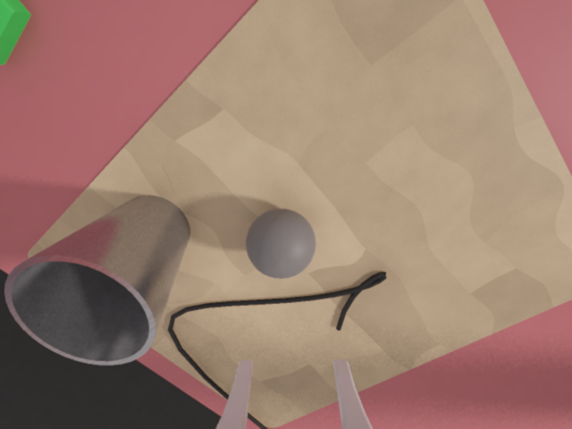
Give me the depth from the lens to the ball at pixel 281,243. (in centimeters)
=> 17.4 cm
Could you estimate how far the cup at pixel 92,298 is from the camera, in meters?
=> 0.185 m
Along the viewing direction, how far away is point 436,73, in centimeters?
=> 16.6 cm
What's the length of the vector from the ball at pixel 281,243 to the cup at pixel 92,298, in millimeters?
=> 116 mm
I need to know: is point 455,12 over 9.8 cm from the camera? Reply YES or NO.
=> YES
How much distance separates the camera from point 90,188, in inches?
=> 8.2 in
